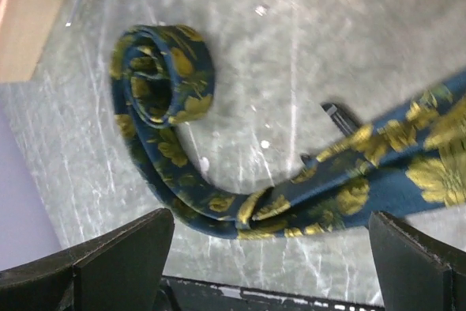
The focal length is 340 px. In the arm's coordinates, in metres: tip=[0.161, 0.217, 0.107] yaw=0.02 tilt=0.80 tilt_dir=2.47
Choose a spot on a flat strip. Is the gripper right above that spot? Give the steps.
Flat strip: at (457, 151)
Spot straight below the gripper: (337, 176)
Error right in the image ≈ 0.054 m
Error up in the image ≈ 0.020 m
Image right, in the arm's axes = (cos(yaw), sin(yaw)) = (cos(0.02), sin(0.02)) = (1.000, 0.020)
Image up, in the arm's axes = (-sin(yaw), cos(yaw)) = (-0.020, 1.000)
Move = error right × image right + error up × image up = 0.054 × (1.000, 0.020) + 0.020 × (-0.020, 1.000) = (0.054, 0.021) m
Goal = tip + move = (0.161, 0.217) + (0.054, 0.021) = (0.215, 0.238) m
Distance to move = √(0.054² + 0.021²) = 0.058 m
Lined up (within 0.02 m)? 0.058 ≥ 0.02, so no
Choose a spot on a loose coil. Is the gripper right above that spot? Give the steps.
Loose coil: at (164, 73)
Spot straight below the gripper: (337, 176)
Error right in the image ≈ -0.155 m
Error up in the image ≈ 0.045 m
Image right, in the arm's axes = (cos(yaw), sin(yaw)) = (cos(0.02), sin(0.02)) = (1.000, 0.020)
Image up, in the arm's axes = (-sin(yaw), cos(yaw)) = (-0.020, 1.000)
Move = error right × image right + error up × image up = -0.155 × (1.000, 0.020) + 0.045 × (-0.020, 1.000) = (-0.156, 0.042) m
Goal = tip + move = (0.161, 0.217) + (-0.156, 0.042) = (0.005, 0.259) m
Distance to move = √((-0.156)² + 0.042²) = 0.162 m
Lined up (within 0.02 m)? 0.162 ≥ 0.02, so no
